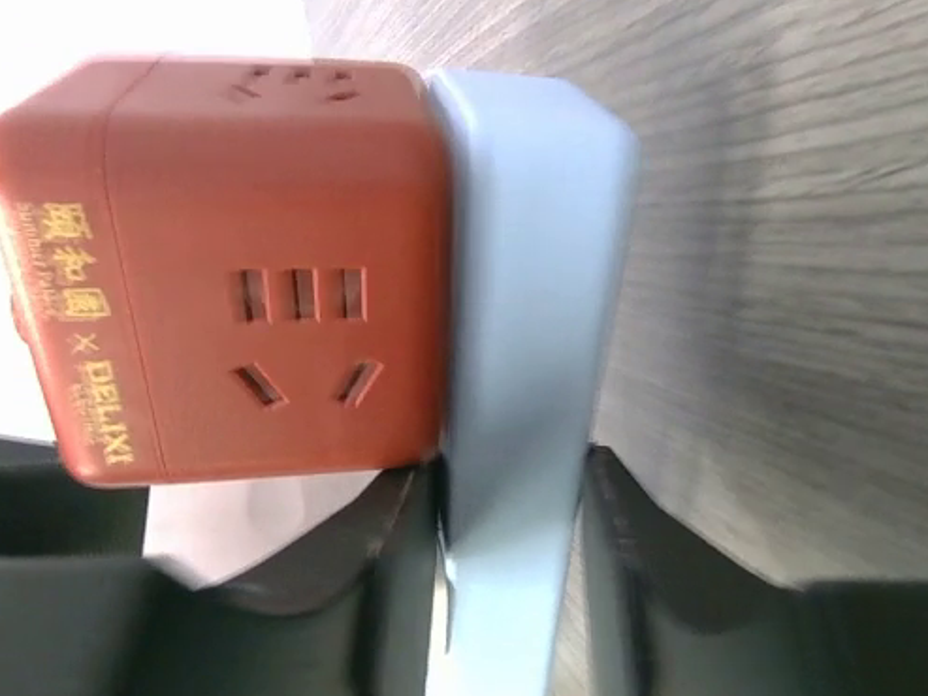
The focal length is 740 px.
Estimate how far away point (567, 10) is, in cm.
17.6
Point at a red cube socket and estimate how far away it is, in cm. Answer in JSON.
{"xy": [226, 228], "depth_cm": 9.3}
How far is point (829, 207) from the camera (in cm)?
11.1
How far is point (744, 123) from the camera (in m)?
0.125
